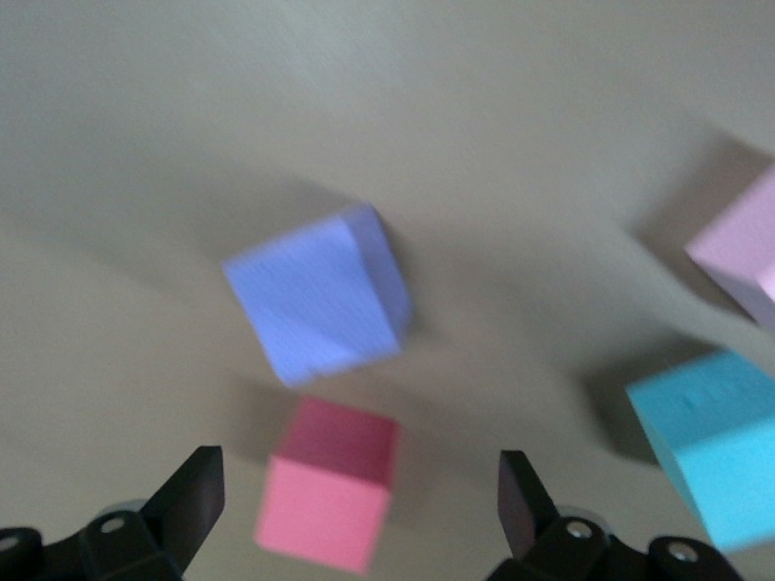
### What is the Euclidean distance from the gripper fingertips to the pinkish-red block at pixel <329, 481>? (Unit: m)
0.077m, roughly.

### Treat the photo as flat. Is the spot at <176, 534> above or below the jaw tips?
In the photo, the spot at <176, 534> is below the jaw tips.

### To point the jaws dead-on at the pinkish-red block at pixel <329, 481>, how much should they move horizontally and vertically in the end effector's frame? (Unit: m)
You'd move 0.020m left and 0.036m down.

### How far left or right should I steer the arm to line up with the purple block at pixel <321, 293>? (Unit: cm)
Should be 1.9cm left.

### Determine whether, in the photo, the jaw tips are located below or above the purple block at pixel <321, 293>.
The jaw tips appear below the purple block at pixel <321, 293> in the photo.

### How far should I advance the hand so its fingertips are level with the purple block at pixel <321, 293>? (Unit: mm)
Close to 40mm.

